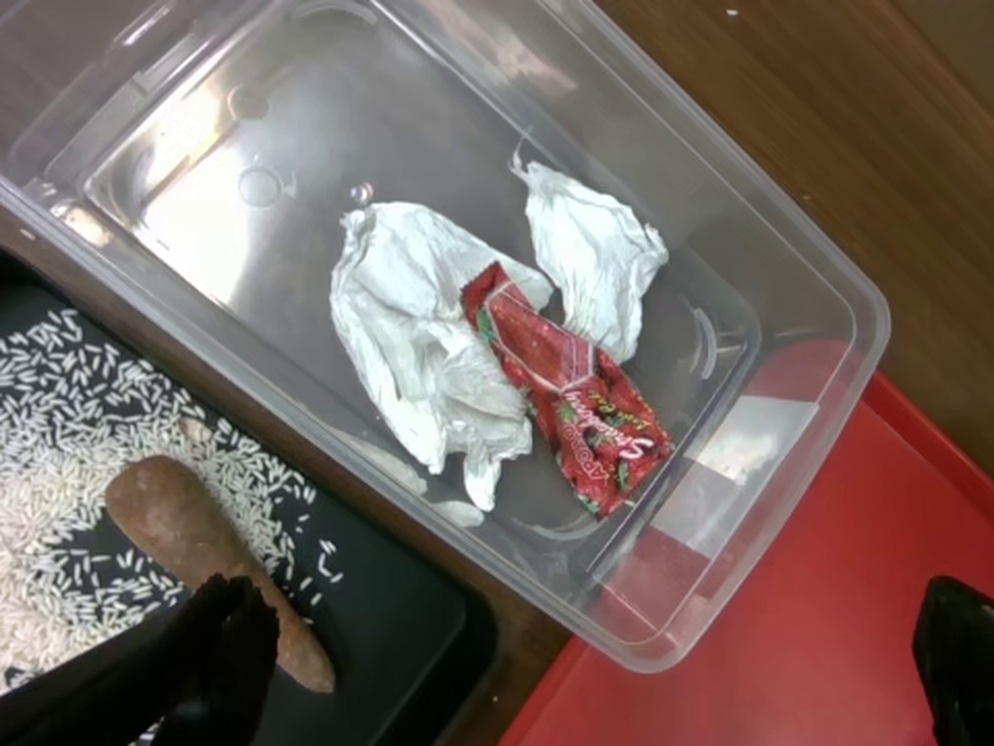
How much left-right adjustment before the fingers are lined up with the red tray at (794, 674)? Use a full sentence.
The off-center distance of the red tray from the gripper centerline is 4.4 inches right.
How far is the fingertip position from the brown sausage? Use a full sentence.
The straight-line distance between the gripper tips and the brown sausage is 9.5 inches.
up or down, end-effector frame, gripper line to the red tray, how far
Use a full sentence.
To line the gripper up with the red tray in its own frame, it must move 9.7 inches down.
